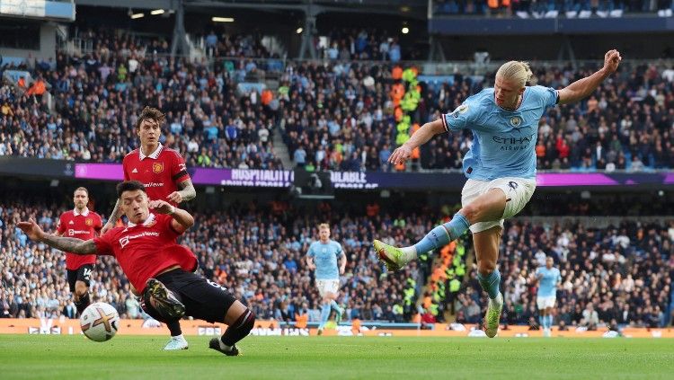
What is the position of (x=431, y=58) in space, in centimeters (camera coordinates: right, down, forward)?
(417, -577, 5284)

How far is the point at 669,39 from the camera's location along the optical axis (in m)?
52.8

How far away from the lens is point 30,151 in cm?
4100

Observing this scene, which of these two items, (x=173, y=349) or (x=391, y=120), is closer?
(x=173, y=349)

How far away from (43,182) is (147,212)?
110 ft

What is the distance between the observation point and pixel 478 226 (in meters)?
15.2

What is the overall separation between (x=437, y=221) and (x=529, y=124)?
109 feet

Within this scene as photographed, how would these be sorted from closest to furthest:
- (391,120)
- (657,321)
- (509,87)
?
(509,87)
(657,321)
(391,120)

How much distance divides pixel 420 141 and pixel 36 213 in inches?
1173

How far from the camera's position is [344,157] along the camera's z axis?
45.7m

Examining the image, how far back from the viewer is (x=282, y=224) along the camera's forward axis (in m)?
46.3

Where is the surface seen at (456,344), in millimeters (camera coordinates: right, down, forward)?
(2098, 2724, 21172)

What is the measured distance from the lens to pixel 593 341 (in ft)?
82.5

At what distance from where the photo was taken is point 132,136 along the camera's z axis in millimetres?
43094

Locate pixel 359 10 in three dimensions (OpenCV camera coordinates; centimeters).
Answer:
(100, -786, 5253)

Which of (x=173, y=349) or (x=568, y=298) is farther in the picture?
(x=568, y=298)

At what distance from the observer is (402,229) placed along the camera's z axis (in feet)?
148

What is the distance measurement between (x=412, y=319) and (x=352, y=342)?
20.1 m

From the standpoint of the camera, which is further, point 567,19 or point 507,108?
point 567,19

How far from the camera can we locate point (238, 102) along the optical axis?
156 ft

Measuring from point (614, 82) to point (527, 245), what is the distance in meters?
9.26

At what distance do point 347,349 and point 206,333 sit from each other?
15.9 meters

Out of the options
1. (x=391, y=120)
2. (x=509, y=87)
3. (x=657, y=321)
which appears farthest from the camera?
(x=391, y=120)
